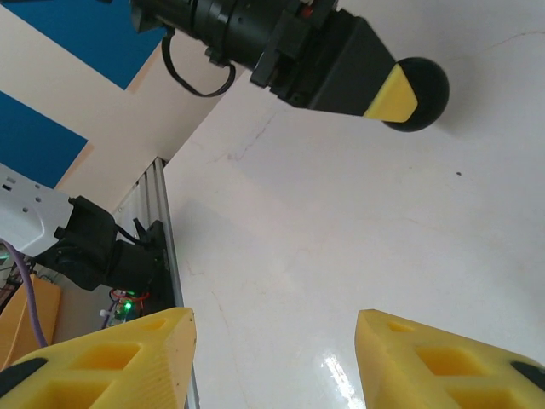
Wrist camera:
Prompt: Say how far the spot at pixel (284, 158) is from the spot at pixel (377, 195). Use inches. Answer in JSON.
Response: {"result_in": 6}

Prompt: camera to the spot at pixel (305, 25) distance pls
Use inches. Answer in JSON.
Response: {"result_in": 7}

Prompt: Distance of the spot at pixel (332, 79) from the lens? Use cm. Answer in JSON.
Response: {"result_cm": 19}

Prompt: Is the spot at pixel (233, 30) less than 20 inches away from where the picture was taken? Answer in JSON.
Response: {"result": true}

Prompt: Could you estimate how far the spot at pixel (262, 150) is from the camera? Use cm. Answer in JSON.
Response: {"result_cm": 43}

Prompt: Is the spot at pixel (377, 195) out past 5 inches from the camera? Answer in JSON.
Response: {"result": true}

